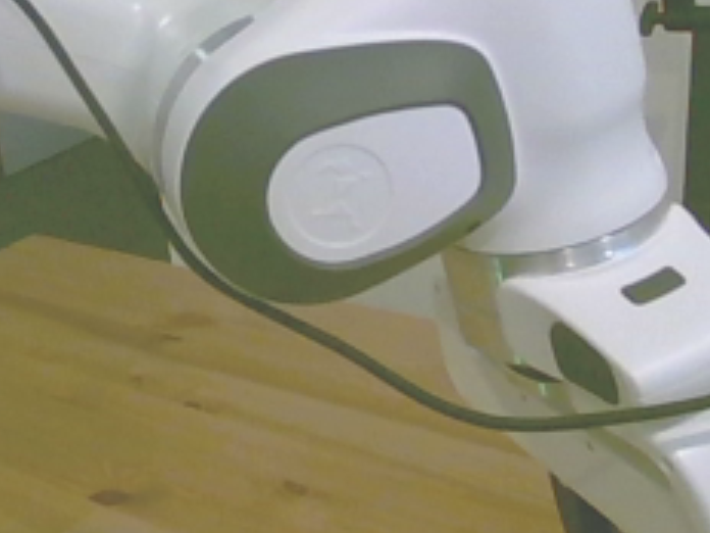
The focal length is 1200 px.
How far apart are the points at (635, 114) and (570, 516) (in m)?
0.195
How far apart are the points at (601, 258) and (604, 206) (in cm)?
1.8
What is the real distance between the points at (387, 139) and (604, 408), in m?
0.125
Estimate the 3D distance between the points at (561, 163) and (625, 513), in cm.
13.9
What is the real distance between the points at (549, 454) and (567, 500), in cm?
3.3
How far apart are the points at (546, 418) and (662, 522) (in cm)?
6.8
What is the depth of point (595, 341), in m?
0.388
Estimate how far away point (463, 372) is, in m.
0.543
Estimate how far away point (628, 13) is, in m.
0.403
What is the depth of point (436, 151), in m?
0.373
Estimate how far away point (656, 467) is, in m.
0.411
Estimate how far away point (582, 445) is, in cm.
45.3
